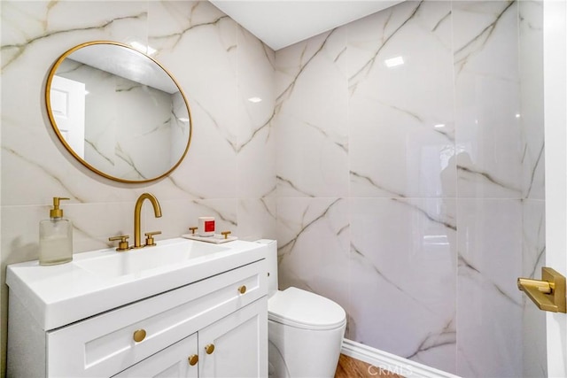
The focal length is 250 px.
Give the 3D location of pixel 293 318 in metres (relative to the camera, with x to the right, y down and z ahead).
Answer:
(0.05, 0.68, 1.32)

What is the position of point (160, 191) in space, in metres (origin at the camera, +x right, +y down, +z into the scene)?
(-0.63, 0.01, 1.29)

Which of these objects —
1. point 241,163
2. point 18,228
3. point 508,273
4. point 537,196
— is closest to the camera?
point 18,228

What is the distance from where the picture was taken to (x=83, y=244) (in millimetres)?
1023

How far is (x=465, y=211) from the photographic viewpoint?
1375 millimetres

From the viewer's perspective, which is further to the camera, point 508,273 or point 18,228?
point 508,273

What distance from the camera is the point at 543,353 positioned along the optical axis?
37.8 inches

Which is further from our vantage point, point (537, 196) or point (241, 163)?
point (241, 163)

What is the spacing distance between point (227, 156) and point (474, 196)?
1451mm

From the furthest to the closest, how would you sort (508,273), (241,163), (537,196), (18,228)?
(241,163), (508,273), (537,196), (18,228)

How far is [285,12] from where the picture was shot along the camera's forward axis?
163 cm

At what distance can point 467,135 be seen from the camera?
1.37 m

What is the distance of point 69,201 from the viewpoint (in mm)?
992

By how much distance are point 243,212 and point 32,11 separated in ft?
4.35

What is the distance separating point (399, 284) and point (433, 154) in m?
0.81

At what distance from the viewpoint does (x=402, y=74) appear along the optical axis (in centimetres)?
154

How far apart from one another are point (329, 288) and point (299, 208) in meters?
0.61

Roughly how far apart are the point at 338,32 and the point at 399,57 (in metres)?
0.49

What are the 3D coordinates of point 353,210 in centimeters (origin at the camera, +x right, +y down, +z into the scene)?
(47, 14, 171)

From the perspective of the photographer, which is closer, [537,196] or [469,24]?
[537,196]

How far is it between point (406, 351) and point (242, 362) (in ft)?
3.59

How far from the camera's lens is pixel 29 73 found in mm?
912

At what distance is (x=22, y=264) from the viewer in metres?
0.86
